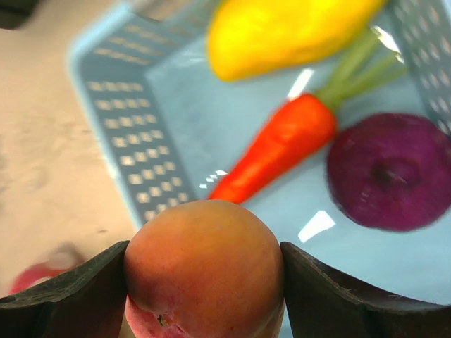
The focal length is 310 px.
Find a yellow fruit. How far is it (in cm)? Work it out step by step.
Position in the image: (270, 35)
Edge pixels: (208, 40), (351, 40)
Size in pixels = 351 - 208 = 143 px
Actual size: about 9.0 cm
Distance from the camera = focal length * actual size / size in pixels = 310 * 9.0 / 143 = 19.5 cm
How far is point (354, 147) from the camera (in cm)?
18.6
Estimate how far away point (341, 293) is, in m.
0.078
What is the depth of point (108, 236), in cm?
34.9
